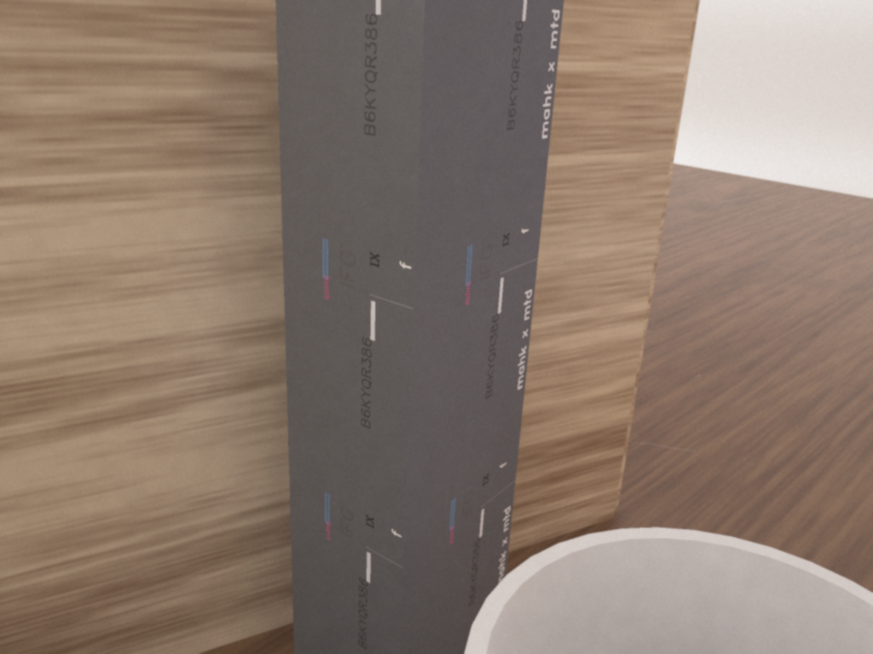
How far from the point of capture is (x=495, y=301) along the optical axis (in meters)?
0.18

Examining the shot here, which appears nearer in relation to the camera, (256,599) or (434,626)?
(434,626)

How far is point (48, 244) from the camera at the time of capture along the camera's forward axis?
17.5cm

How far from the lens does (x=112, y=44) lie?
0.17 metres

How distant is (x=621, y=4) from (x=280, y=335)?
0.14 metres

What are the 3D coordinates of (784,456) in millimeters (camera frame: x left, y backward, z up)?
(-161, -360, -60)

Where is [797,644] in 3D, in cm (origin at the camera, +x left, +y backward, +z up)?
(-6.3, -13.7, -5.6)

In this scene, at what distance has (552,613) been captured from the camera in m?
0.14

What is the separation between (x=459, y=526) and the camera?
0.19 meters

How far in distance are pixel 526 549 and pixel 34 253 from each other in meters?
0.20

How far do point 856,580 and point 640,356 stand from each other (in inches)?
4.38

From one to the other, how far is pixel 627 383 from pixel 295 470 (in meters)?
0.14

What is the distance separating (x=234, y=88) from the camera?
0.597 ft

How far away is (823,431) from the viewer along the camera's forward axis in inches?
15.11

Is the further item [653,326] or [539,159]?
[653,326]

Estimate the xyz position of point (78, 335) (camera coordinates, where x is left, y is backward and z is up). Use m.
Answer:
(0.085, -0.185, -0.002)

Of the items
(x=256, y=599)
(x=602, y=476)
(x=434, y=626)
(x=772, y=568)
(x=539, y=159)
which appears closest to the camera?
(x=772, y=568)

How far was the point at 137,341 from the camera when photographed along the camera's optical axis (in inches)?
7.57

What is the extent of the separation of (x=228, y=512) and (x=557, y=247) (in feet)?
0.42

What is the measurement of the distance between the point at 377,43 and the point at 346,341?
61mm

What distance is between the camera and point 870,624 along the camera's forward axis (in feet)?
0.41

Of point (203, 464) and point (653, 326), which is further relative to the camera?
point (653, 326)

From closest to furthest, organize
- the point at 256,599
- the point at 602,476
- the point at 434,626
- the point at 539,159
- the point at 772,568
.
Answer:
the point at 772,568, the point at 539,159, the point at 434,626, the point at 256,599, the point at 602,476
